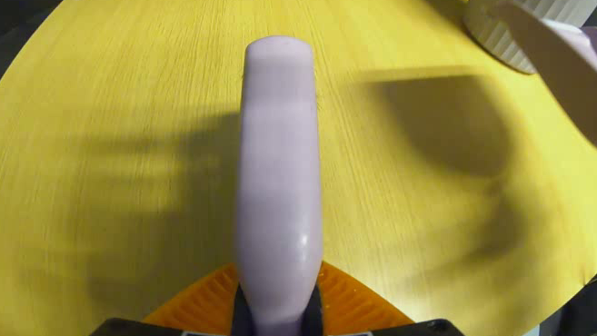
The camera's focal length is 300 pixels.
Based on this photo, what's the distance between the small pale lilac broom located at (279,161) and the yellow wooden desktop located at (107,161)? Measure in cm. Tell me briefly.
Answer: Somewhere around 17.9 cm.
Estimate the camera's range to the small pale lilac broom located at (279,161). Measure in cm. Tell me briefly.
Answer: About 11.7 cm from the camera.
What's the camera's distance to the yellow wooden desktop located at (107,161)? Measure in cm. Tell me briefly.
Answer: 20.9 cm from the camera.
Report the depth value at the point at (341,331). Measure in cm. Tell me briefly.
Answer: Depth: 8.6 cm.
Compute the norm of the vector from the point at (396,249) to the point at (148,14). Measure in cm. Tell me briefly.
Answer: approx 42.5 cm
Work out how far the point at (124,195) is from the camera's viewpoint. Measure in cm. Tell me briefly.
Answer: Roughly 19.9 cm from the viewpoint.
